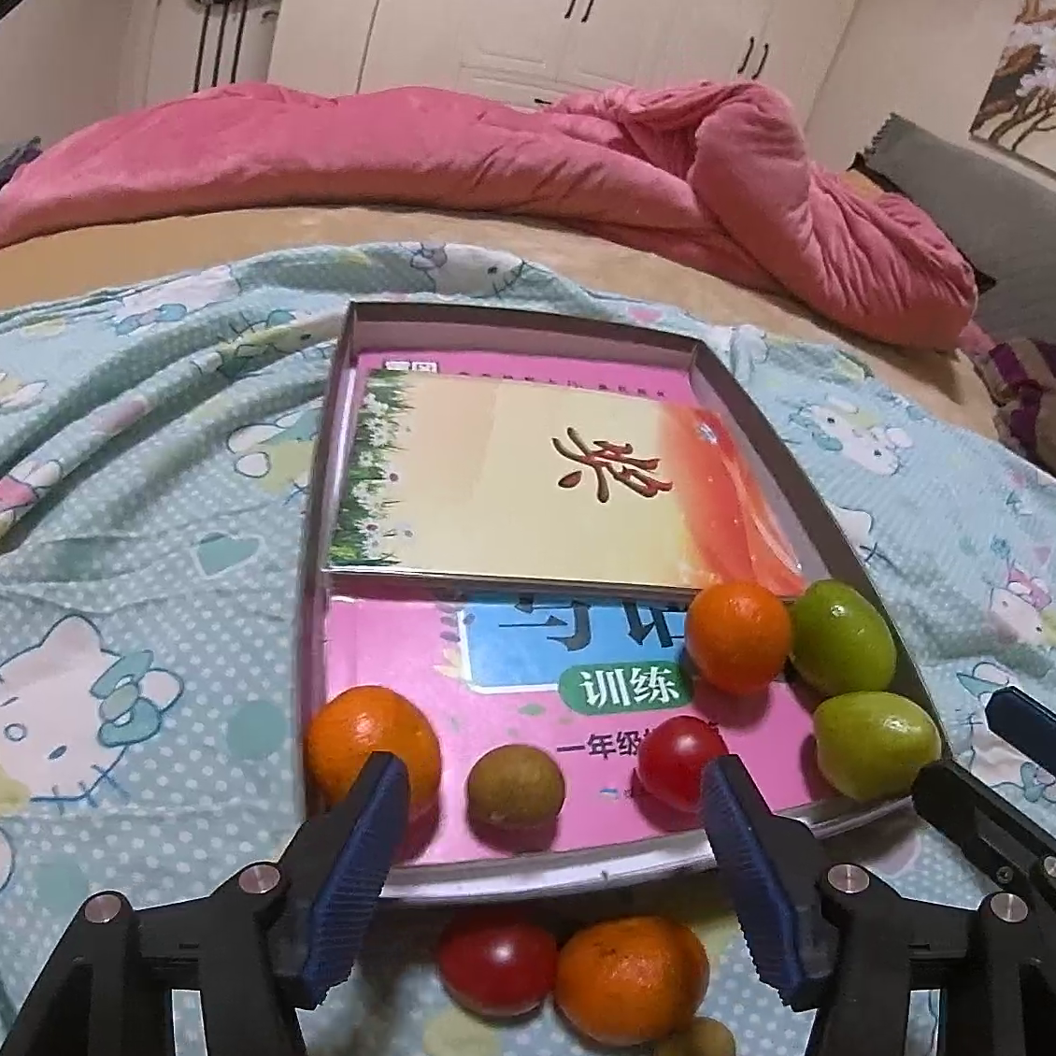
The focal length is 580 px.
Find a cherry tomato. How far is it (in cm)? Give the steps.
Pixel: (675, 760)
Opposite edges: (657, 798), (698, 719)
Apparent size = √((698 − 657)² + (798 − 719)²) = 89 px
Actual size ≈ 2.7 cm
Distance from the camera = focal length × actual size ÷ apparent size = 580 × 2.7 ÷ 89 = 17.6 cm
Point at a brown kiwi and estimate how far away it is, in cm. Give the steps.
Pixel: (515, 785)
Opposite edges: (466, 786), (563, 786)
Apparent size = 563 − 466 = 97 px
Actual size ≈ 2.7 cm
Distance from the camera = focal length × actual size ÷ apparent size = 580 × 2.7 ÷ 97 = 16.1 cm
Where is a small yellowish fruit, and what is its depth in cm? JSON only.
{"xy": [693, 1054], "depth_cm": 11.8}
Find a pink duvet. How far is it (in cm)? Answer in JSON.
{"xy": [478, 183], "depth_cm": 51.4}
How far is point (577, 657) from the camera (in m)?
0.207
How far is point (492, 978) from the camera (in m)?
0.122
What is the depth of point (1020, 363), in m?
0.709
